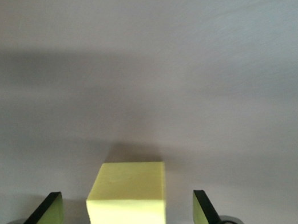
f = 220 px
Input: how much farther is the spot at (287, 35) compared to the yellow block @ (130, 204)
[A] 7 millimeters [B] 63 millimeters [C] 14 millimeters [D] 30 millimeters
Output: D
Input: Guess how far the spot at (233, 190) is from the lens.
[A] 459 millimeters [B] 230 millimeters [C] 1834 millimeters [D] 918 millimeters
Output: B
Input: What is the distance between the camera and the spot at (6, 68)?
[A] 203 millimeters [B] 100 millimeters
Output: A
Input: From the camera's viewpoint, is the spot at (41, 41) closer in than the spot at (49, 182)?
[A] No [B] Yes
Output: B
Input: What's the depth of the spot at (225, 54) in this frame?
[A] 358 millimeters [B] 193 millimeters [C] 1240 millimeters [D] 667 millimeters
Output: B
Input: What is the depth value of the spot at (51, 106)?
[A] 59 millimeters [B] 211 millimeters [C] 112 millimeters [D] 31 millimeters
Output: B
